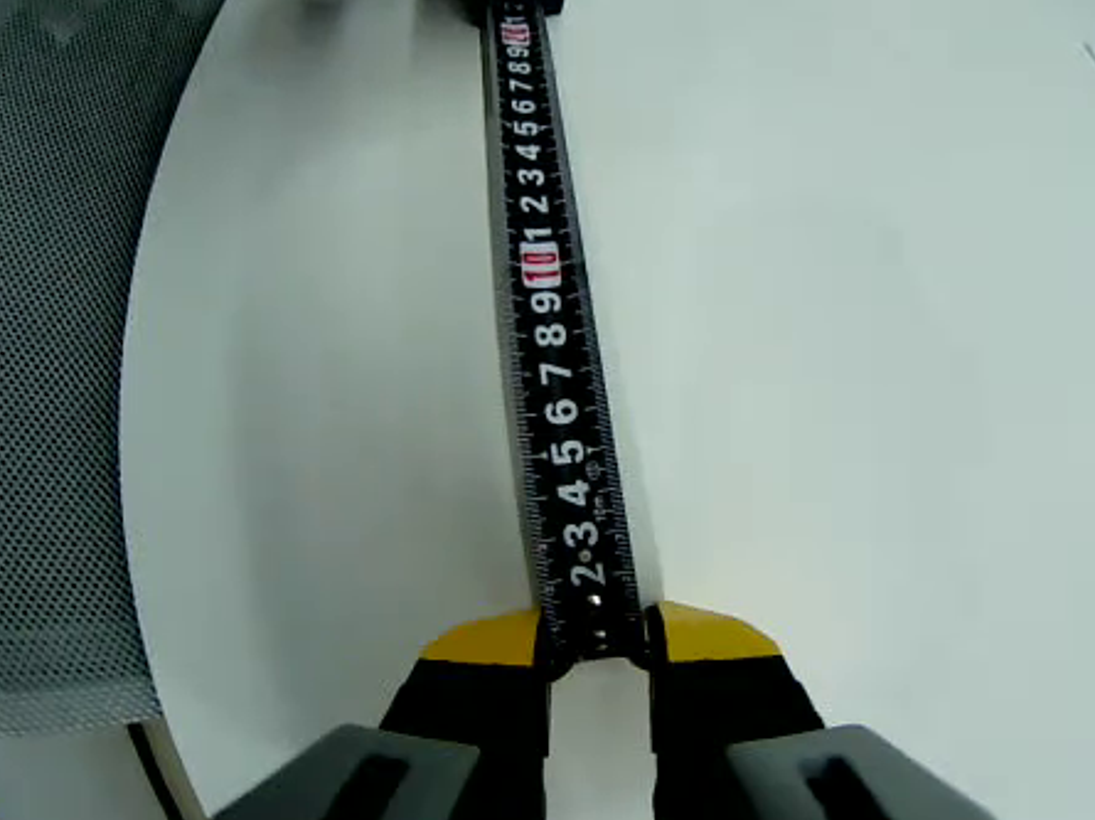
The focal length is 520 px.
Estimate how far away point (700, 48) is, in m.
0.170
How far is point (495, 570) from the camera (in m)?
0.128
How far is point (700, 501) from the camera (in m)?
0.133
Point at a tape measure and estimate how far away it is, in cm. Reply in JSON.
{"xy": [572, 481], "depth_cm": 11.9}
